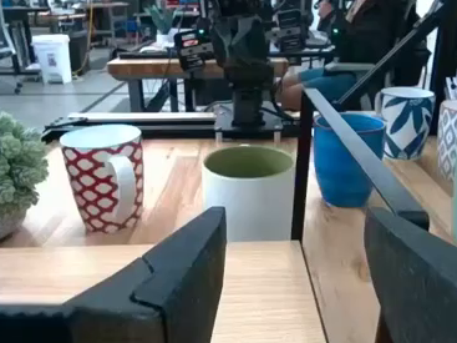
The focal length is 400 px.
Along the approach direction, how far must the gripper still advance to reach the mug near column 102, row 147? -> 28.3 cm ahead.
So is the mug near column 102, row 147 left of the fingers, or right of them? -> Going by the photo, left.
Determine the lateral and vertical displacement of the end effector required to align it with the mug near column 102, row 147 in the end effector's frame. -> Shift 17.2 cm left and 7.4 cm down.
